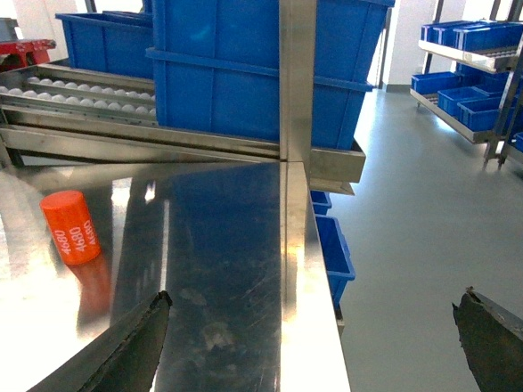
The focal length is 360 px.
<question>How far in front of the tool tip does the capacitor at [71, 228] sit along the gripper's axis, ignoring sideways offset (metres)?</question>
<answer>0.283 metres in the pointing direction.</answer>
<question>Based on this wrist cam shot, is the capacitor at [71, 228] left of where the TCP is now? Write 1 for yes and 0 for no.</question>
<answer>1</answer>
